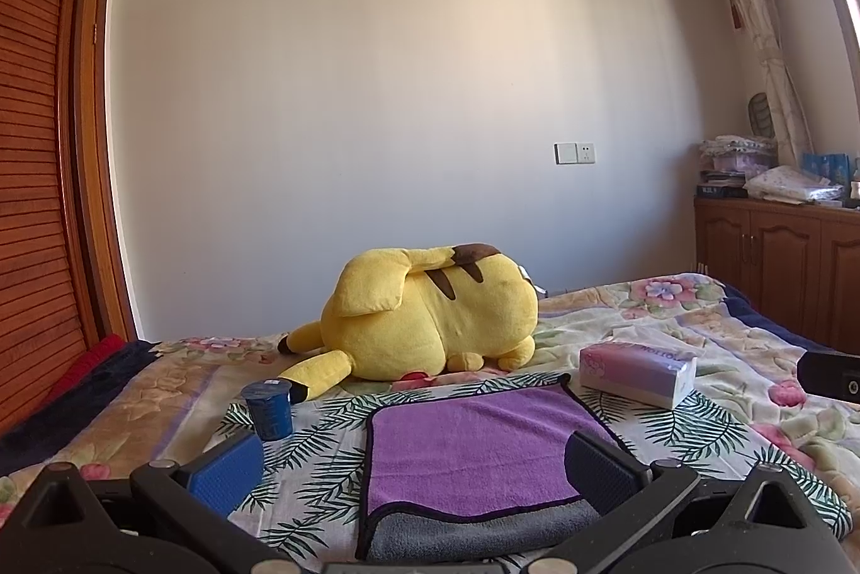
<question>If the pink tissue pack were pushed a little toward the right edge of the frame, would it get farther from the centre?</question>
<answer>Yes</answer>
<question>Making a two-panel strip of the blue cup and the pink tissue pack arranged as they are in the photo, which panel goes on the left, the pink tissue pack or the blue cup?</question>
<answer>The blue cup</answer>
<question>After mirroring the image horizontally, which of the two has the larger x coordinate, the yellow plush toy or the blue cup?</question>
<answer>The blue cup</answer>
